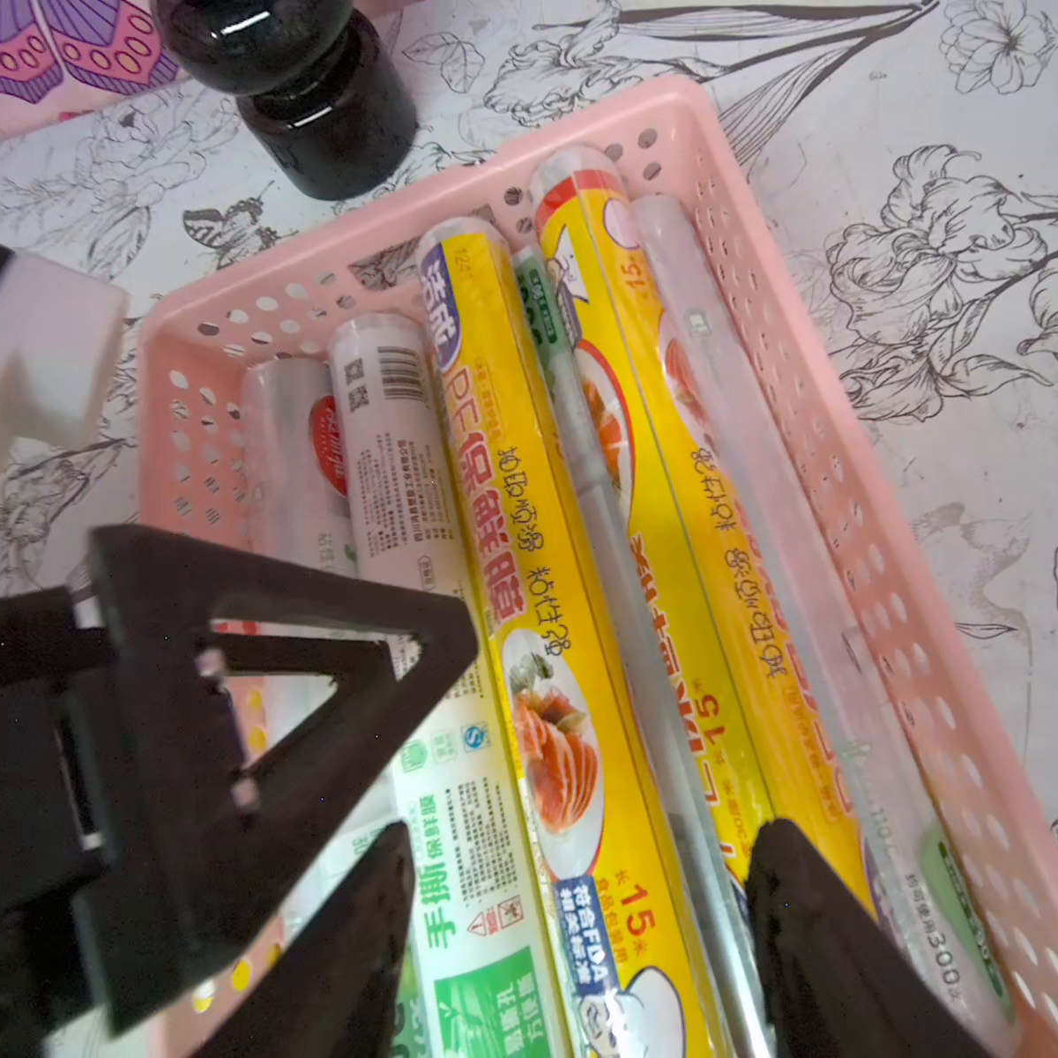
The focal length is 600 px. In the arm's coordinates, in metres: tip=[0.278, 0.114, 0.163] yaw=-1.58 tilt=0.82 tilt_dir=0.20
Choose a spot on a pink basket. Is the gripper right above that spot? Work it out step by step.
Pink basket: pixel (262, 310)
Spot straight below the gripper: (651, 805)
Gap right in the image ≈ -0.169 m
Gap up in the image ≈ 0.184 m
Image right, in the arm's axes = (cos(yaw), sin(yaw)) = (cos(-1.58), sin(-1.58)) = (-0.009, -1.000)
Image up, in the arm's axes = (-sin(yaw), cos(yaw)) = (1.000, -0.009)
Move = gap right × image right + gap up × image up = -0.169 × (-0.009, -1.000) + 0.184 × (1.000, -0.009) = (0.186, 0.167) m
Goal = tip + move = (0.278, 0.114) + (0.186, 0.167) = (0.464, 0.281) m
Distance to move = √(0.186² + 0.167²) = 0.250 m
Lined up (within 0.02 m)? 0.250 ≥ 0.02, so no
